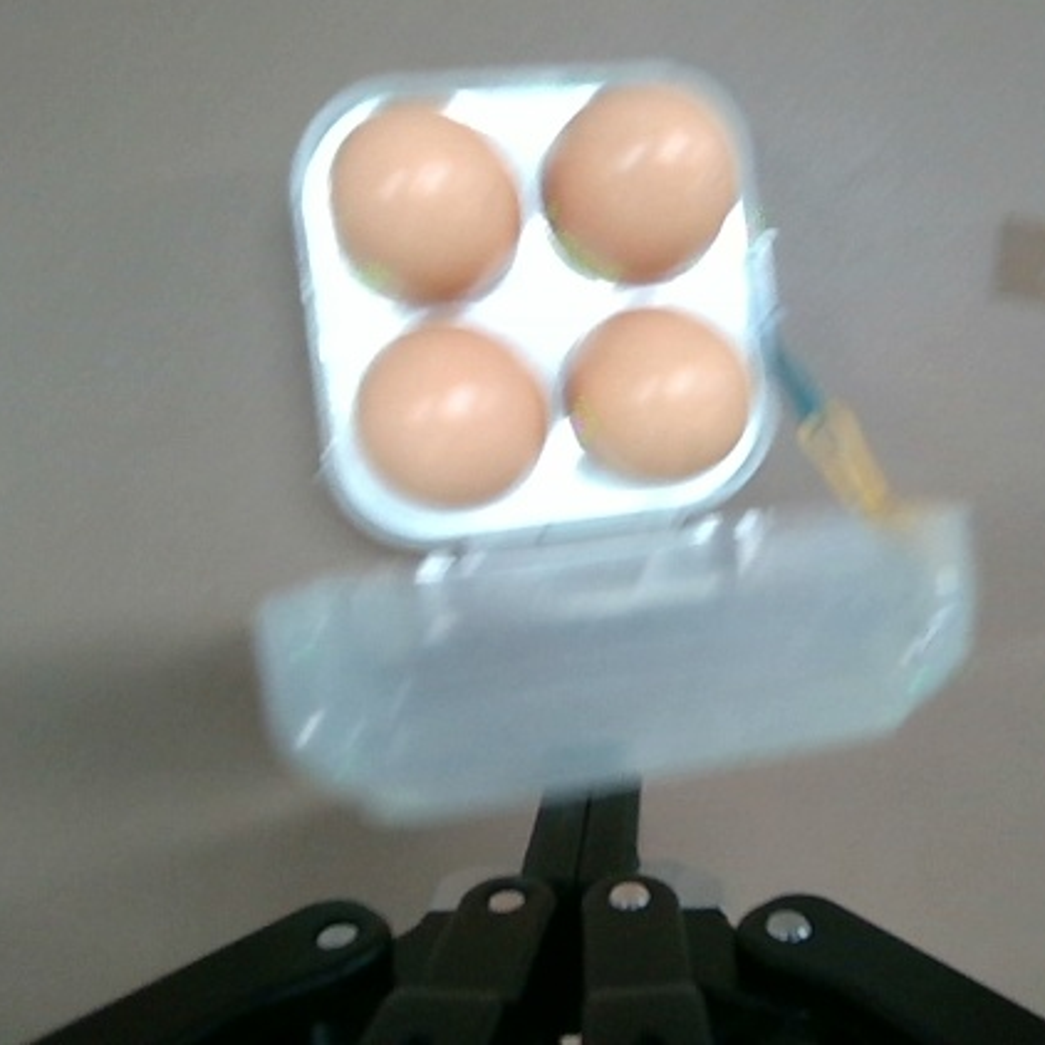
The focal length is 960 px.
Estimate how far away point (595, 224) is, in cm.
19.9
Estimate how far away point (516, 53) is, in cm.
24.1
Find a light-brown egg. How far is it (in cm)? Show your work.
Location: (451, 412)
Edges: (366, 375), (537, 460)
Size in the image = √((537 − 366)² + (460 − 375)²) = 191 px
Actual size ≈ 4.0 cm
Distance from the camera = focal length × actual size / size in the image = 960 × 4.0 / 191 = 20.1 cm
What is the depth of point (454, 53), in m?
0.238
